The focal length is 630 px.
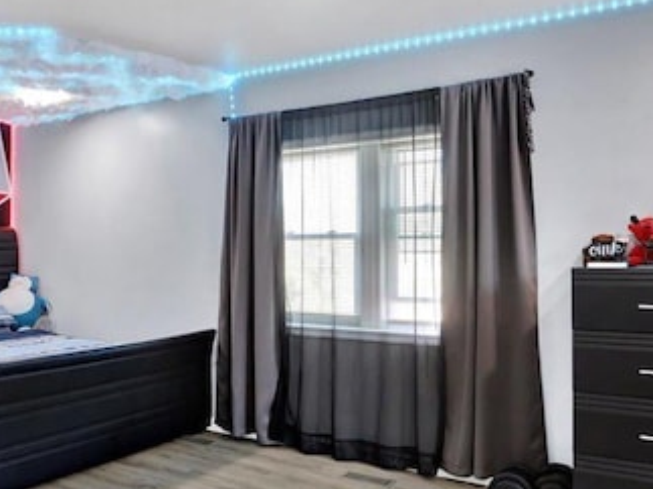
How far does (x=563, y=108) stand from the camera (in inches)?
134

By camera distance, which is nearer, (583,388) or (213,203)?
(583,388)

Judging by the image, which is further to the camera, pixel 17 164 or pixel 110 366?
pixel 17 164

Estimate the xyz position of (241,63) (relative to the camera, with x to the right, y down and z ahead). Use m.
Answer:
(-0.55, -1.13, 4.02)

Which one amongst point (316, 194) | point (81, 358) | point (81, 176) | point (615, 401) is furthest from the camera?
point (81, 176)

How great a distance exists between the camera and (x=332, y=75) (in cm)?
402

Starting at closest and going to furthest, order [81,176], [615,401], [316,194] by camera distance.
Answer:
1. [615,401]
2. [316,194]
3. [81,176]

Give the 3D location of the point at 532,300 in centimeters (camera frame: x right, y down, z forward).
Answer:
(103, 29, 337)

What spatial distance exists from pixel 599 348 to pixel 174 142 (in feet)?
10.2

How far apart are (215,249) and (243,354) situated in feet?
2.57

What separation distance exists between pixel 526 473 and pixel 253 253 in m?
2.03

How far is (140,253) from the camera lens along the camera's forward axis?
4729mm

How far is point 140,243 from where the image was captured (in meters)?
4.73

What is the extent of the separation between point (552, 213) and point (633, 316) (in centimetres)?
79

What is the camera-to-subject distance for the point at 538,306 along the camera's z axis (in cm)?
340

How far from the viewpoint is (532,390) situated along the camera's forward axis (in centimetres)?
334

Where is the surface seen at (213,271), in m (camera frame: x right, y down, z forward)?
(-0.81, 0.20, 4.40)

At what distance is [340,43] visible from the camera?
3729 millimetres

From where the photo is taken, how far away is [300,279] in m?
4.04

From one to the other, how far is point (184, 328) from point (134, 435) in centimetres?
99

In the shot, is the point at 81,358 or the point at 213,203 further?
the point at 213,203

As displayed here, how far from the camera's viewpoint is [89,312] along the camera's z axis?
16.3 feet

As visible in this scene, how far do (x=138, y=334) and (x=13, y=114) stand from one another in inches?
82.0
